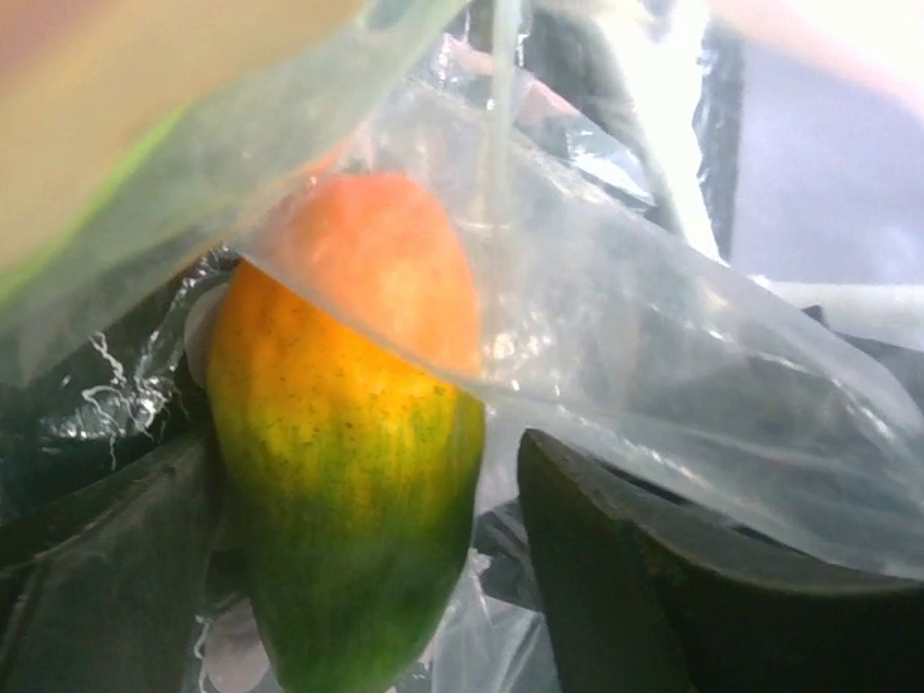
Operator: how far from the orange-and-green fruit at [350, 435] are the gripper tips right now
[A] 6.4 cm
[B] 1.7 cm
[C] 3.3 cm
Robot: C
